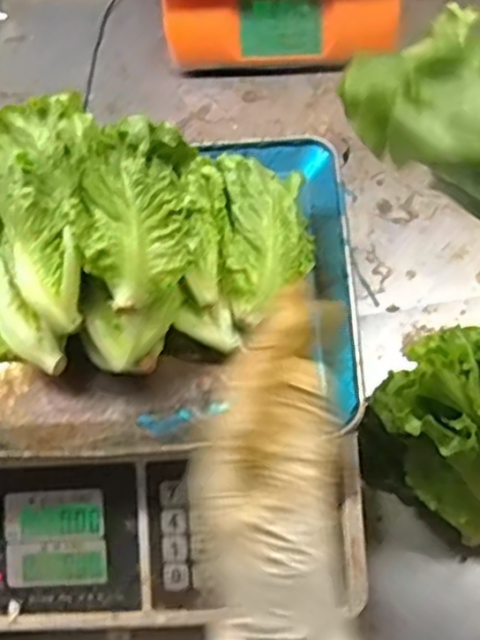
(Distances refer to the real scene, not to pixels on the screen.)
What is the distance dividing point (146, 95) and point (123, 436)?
0.402 meters

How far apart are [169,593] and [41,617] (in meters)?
0.084

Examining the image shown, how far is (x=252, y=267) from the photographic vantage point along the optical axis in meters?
0.449

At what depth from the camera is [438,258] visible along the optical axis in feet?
1.935

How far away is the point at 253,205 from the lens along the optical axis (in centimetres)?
46.4

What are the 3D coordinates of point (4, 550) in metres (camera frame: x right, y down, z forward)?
(-0.152, 0.148, 0.459)

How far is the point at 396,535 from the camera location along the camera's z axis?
0.490 metres

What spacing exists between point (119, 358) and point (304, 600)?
0.203m

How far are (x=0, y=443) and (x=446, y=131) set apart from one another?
322 millimetres

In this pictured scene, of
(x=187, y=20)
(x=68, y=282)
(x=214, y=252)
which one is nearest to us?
(x=68, y=282)

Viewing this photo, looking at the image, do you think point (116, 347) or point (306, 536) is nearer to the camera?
point (306, 536)

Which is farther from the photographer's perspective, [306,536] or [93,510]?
[93,510]

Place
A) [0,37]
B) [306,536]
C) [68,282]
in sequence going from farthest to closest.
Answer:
[0,37]
[68,282]
[306,536]

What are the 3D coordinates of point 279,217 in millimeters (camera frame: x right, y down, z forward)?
(26, -68, 457)

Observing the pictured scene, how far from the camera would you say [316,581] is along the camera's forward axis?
0.857ft

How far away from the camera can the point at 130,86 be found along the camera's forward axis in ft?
2.322

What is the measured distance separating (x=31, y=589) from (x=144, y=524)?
83 millimetres

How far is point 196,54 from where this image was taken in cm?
70.0

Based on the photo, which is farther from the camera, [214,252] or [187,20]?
[187,20]

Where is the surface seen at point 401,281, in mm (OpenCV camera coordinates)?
(137, -33, 588)

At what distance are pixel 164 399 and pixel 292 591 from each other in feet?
0.678

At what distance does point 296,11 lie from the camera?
67.2cm

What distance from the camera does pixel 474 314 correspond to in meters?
0.564
